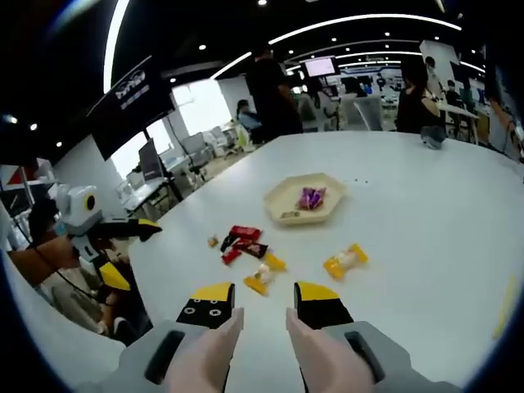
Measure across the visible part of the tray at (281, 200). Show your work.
Physical size ≈ 20.5 cm
Edges: (265, 203), (343, 194)
Size in the image = √((343 − 265)² + (203 − 194)²) = 79 px
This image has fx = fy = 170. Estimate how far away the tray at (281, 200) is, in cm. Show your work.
Distance = focal length × physical size / size in the image = 170 × 20.5 / 79 = 44.1 cm
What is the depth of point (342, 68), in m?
4.327
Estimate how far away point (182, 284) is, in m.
0.329
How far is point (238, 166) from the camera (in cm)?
90.4
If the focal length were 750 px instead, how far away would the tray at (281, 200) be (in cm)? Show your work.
Distance = focal length × physical size / size in the image = 750 × 20.5 / 79 = 194.6 cm
